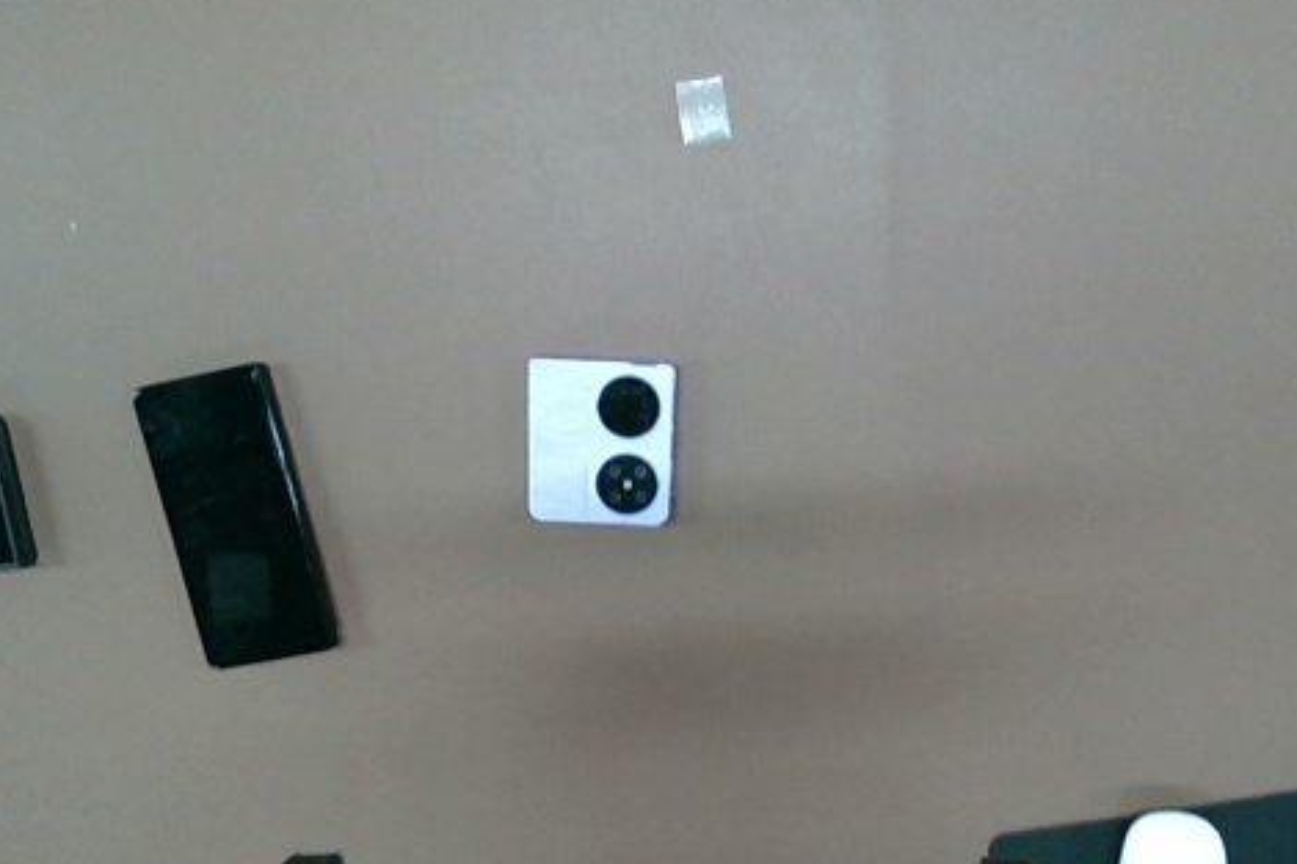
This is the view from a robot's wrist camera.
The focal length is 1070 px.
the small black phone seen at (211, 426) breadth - 7.4 cm
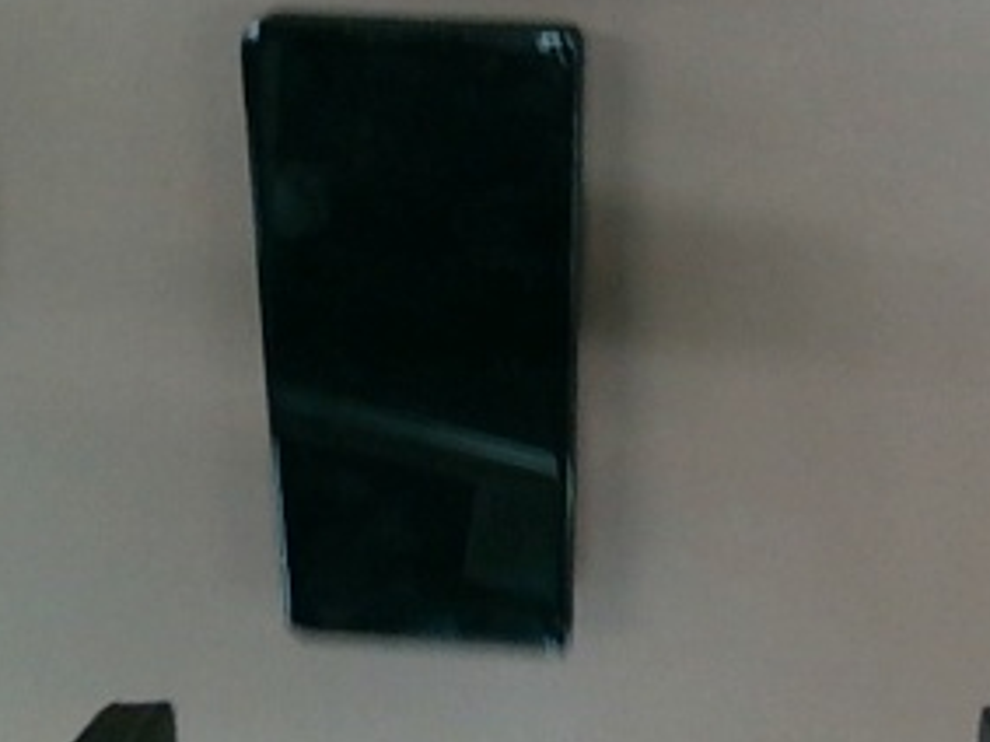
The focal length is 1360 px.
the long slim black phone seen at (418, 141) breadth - 7.0 cm
